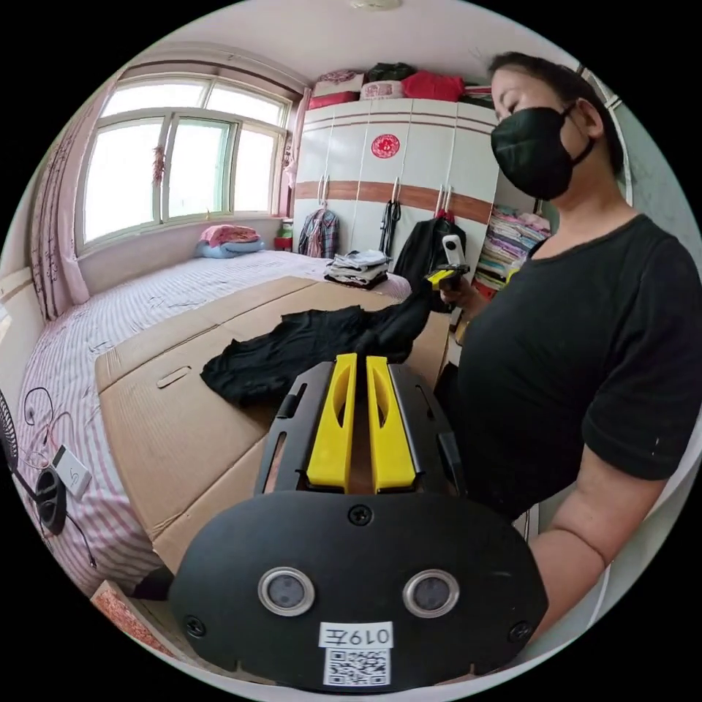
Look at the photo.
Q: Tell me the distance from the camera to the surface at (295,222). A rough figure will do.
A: It's roughly 101 inches from the lens.
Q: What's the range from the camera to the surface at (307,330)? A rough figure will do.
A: That's 26 inches.
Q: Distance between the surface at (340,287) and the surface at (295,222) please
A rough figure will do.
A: My estimate is 89 inches.
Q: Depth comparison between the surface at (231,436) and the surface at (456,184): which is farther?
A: The surface at (456,184) is farther.
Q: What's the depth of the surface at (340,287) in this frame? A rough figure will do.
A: Somewhere near 44 inches.
